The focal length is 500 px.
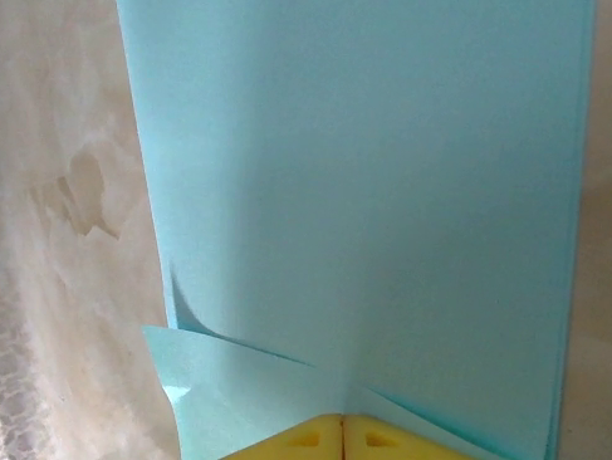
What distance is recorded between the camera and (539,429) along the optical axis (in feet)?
0.21

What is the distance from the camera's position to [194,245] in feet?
0.39

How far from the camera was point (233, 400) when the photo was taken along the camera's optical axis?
118 mm

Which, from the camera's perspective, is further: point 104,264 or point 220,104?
point 104,264

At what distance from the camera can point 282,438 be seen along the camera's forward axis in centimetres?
7.9

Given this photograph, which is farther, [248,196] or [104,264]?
[104,264]

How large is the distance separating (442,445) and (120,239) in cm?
11.3

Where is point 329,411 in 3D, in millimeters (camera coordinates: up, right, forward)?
(-35, 5, 94)

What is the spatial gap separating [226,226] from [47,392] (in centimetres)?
21.5

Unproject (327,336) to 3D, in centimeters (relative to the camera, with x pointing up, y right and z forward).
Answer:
(-2.0, 0.4, 9.0)

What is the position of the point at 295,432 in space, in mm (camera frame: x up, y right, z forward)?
(-34, -2, 81)

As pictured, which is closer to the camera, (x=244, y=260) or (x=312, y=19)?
(x=312, y=19)

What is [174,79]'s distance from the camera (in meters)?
0.11

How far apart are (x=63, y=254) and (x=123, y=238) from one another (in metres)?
0.06

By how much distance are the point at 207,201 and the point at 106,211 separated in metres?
0.06

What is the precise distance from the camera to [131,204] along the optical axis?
0.462ft

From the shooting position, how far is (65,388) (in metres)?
0.23

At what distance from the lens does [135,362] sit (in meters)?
0.16

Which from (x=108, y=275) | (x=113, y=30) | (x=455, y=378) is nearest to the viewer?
(x=455, y=378)

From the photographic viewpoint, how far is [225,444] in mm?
125

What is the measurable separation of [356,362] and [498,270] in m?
0.03

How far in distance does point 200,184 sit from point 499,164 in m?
0.07

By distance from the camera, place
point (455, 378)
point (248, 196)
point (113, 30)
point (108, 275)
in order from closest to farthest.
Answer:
point (455, 378), point (248, 196), point (113, 30), point (108, 275)
